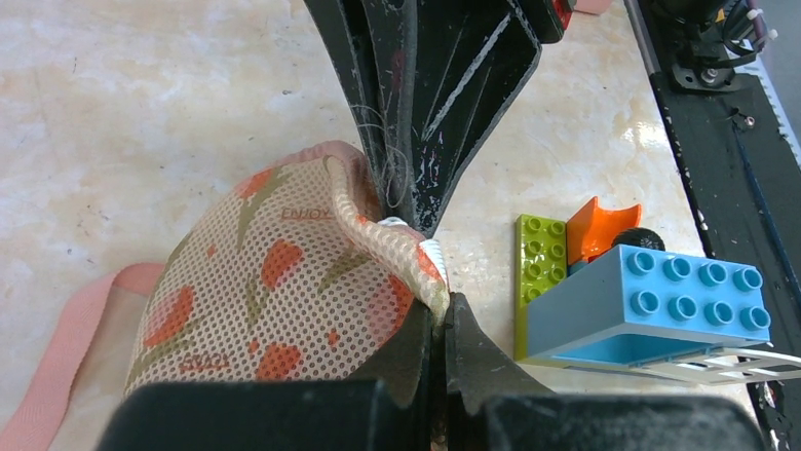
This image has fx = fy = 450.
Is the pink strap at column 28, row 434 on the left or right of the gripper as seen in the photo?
left

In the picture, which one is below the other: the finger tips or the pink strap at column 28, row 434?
the pink strap at column 28, row 434

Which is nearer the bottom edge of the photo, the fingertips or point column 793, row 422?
point column 793, row 422

